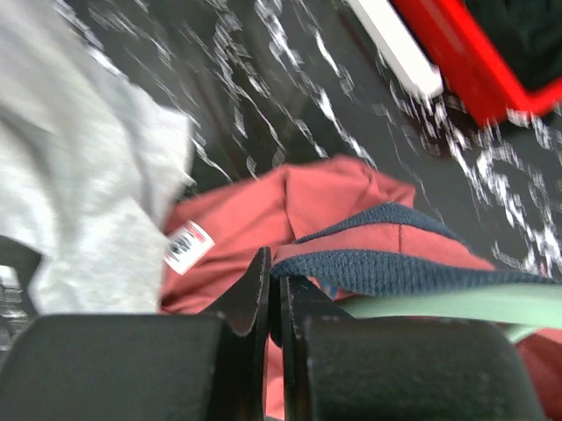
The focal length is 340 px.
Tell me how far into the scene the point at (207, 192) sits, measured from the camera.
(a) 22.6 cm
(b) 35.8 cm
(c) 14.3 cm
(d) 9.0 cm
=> (b) 35.8 cm
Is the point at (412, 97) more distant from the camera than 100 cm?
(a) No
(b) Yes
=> (a) No
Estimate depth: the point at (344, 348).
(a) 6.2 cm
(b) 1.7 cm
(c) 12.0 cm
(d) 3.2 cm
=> (d) 3.2 cm
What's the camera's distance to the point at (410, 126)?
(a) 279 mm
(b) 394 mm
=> (b) 394 mm
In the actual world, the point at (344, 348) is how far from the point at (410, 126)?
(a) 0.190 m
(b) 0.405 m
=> (b) 0.405 m
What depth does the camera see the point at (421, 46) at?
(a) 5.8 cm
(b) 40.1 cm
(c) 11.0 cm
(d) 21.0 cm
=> (b) 40.1 cm
